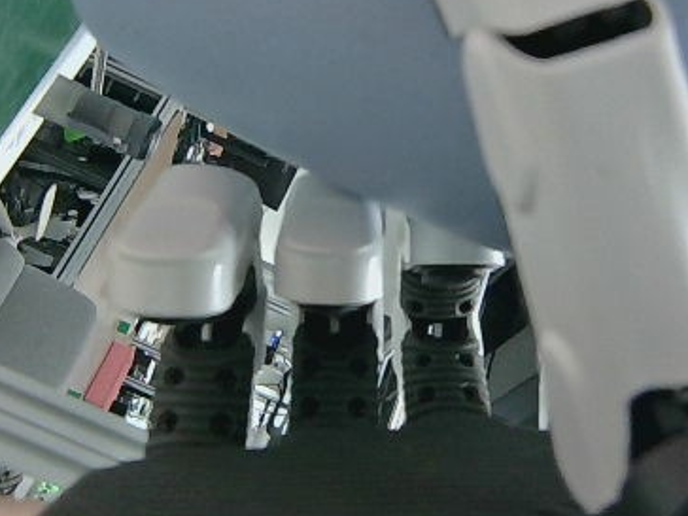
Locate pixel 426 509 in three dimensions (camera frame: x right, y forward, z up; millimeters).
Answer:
(8, 92, -26)

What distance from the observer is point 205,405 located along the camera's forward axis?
0.17 metres

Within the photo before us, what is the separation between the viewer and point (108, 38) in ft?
0.44

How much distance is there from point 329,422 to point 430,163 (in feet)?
0.26

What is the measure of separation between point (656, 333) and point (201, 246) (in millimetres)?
87

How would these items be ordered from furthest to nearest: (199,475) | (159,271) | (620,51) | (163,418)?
1. (163,418)
2. (159,271)
3. (199,475)
4. (620,51)

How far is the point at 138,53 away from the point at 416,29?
48 mm

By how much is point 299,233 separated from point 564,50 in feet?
0.32

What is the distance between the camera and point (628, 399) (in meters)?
0.07

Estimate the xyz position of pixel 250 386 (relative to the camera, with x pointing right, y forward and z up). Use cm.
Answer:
(-1.8, 17.3, -2.5)

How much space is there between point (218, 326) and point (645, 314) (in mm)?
108

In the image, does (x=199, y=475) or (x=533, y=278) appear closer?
(x=533, y=278)

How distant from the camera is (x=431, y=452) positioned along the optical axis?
0.10 meters

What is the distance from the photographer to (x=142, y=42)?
0.13 m

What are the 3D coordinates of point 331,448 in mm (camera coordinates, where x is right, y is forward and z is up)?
(-1, 106, -23)

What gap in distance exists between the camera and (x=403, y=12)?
0.354ft

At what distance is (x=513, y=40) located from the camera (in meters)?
0.07

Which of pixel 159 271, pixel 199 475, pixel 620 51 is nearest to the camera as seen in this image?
pixel 620 51

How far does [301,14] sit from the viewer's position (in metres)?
0.11

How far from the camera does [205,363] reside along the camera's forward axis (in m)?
0.17

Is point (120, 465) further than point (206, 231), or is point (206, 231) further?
point (206, 231)

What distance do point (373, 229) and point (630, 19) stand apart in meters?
0.10
